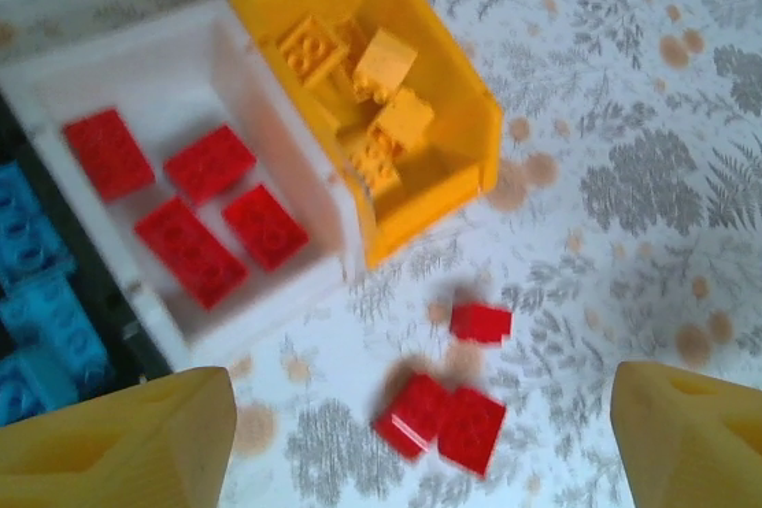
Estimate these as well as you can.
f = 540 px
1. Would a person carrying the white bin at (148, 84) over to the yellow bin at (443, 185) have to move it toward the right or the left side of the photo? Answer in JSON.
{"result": "right"}
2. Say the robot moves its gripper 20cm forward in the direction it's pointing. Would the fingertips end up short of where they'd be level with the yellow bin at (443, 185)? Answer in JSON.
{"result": true}
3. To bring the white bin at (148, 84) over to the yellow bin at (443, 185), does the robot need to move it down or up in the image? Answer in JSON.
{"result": "down"}
